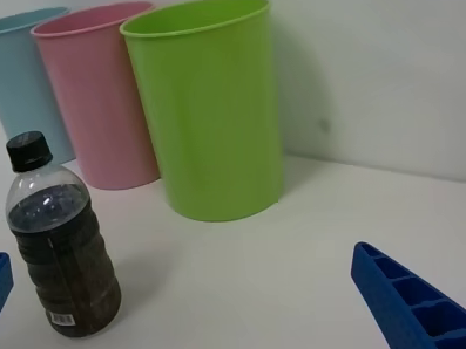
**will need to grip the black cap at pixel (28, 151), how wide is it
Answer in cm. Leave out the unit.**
3

